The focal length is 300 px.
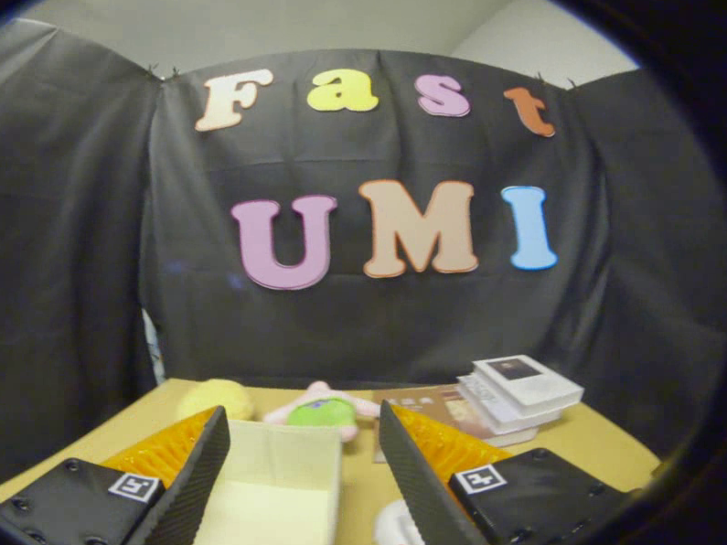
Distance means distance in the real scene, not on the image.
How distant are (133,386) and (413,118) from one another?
1336 mm

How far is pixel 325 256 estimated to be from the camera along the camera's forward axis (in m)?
0.830

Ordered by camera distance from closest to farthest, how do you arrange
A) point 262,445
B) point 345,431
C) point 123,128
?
point 262,445 → point 345,431 → point 123,128

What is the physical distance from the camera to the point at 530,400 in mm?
454

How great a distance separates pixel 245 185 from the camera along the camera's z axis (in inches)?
31.81

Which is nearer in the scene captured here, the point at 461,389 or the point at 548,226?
the point at 461,389

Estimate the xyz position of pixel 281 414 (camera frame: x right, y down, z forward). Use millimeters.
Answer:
(-152, 322, 512)

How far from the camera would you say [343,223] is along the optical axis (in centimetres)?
82.8

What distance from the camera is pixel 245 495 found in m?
0.309

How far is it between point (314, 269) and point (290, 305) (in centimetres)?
13.9

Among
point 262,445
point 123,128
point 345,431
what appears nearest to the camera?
point 262,445

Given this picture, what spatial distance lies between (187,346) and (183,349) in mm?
22

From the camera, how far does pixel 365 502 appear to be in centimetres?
32.5

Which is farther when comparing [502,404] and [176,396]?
[176,396]

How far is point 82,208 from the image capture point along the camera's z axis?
1.728 feet

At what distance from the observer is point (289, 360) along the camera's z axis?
84.1 centimetres

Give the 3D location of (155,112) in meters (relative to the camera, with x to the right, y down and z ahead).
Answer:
(-0.705, -0.706, 0.748)

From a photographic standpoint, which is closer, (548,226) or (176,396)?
(176,396)

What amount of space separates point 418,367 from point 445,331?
14.6 centimetres

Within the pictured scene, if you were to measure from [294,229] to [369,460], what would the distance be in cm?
68.8

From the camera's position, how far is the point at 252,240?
822mm

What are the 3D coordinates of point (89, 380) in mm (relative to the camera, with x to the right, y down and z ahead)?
(-738, 338, 508)

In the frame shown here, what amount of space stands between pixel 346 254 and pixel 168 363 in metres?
0.734
